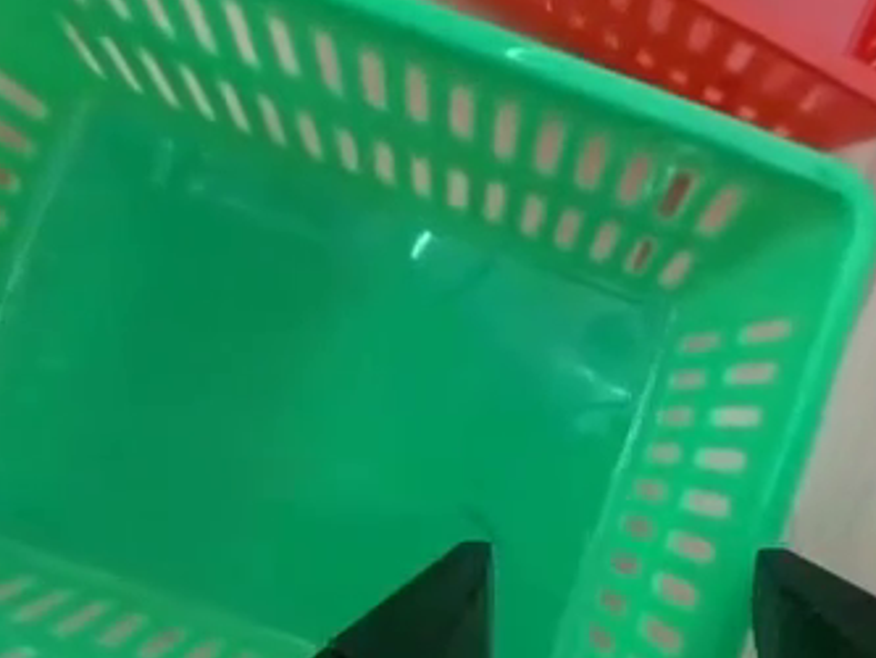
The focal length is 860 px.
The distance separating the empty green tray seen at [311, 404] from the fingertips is 0.08 m.
